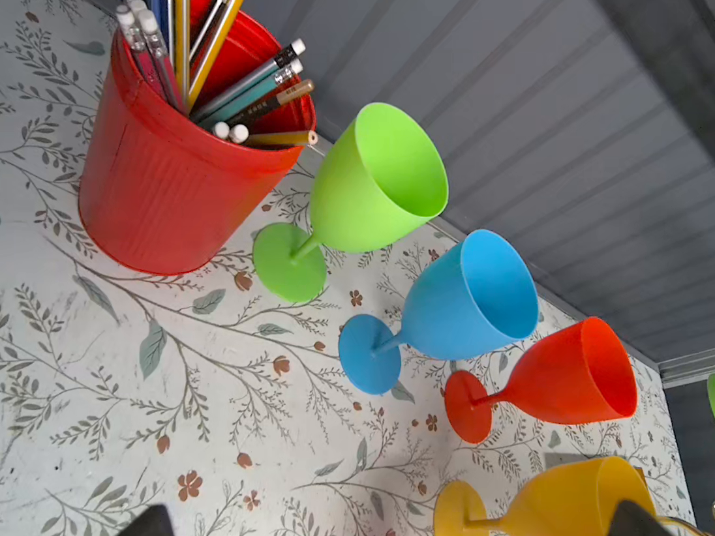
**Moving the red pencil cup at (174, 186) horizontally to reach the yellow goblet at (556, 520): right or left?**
right

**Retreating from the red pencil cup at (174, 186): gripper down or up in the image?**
down

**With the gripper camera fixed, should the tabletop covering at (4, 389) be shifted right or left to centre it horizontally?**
right

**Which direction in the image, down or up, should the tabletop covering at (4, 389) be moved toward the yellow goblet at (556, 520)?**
down

